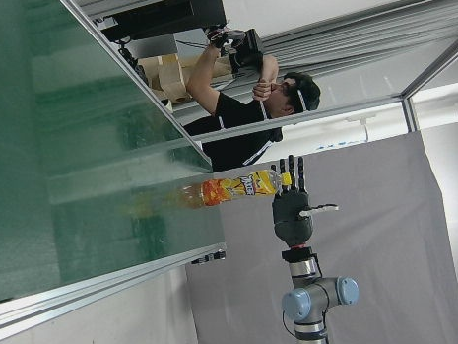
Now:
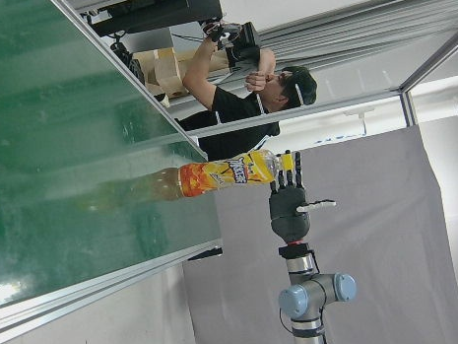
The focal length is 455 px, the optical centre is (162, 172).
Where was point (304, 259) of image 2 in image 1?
[307, 263]
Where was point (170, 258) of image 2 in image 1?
[176, 259]
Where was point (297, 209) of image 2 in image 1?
[300, 213]
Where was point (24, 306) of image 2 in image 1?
[42, 296]
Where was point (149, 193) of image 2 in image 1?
[156, 195]
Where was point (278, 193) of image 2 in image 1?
[281, 198]
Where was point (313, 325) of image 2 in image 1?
[316, 328]
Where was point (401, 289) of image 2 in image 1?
[403, 293]
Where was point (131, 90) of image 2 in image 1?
[139, 95]
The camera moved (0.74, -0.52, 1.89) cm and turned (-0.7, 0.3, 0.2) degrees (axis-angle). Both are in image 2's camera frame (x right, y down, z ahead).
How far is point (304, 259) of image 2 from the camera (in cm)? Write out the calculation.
In image 1: (307, 263)
Lens distortion: small
Corrected for the turn = (307, 263) rotated by (0.7, -0.3, -0.2) degrees = (304, 257)
Parallax in y = 257 - 259 = -2 px, too small to triangulate
Depth ~ 127.8 cm
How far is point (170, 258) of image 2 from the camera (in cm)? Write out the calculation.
In image 1: (176, 259)
Lens distortion: small
Corrected for the turn = (176, 259) rotated by (0.7, -0.3, -0.2) degrees = (174, 253)
Parallax in y = 253 - 258 = -5 px, too small to triangulate
Depth ~ 70.6 cm
